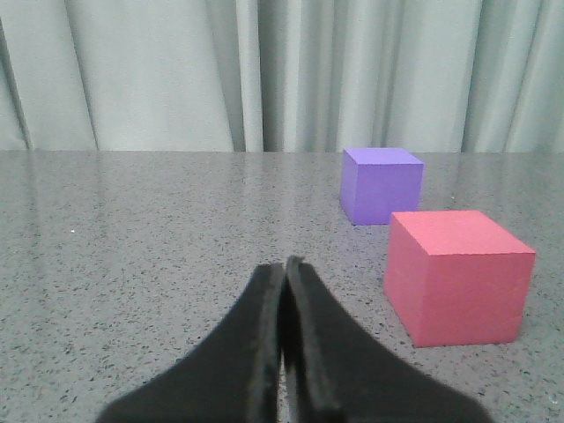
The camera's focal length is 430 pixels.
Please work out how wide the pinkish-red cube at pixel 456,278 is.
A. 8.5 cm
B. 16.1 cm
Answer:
A. 8.5 cm
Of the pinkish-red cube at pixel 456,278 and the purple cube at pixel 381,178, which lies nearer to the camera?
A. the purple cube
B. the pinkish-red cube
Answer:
B. the pinkish-red cube
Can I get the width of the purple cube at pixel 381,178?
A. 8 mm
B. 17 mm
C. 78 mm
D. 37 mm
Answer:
C. 78 mm
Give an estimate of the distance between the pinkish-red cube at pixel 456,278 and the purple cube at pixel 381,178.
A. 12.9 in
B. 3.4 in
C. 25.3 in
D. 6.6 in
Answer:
D. 6.6 in
